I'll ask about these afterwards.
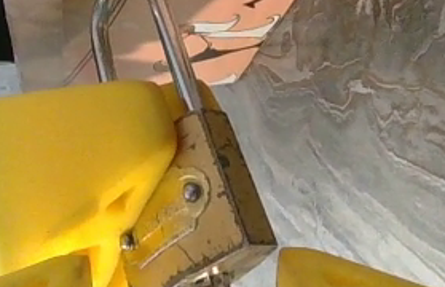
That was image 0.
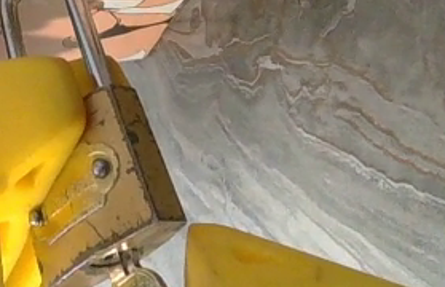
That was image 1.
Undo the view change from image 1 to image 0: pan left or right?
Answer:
right
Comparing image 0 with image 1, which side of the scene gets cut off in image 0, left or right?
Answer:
right
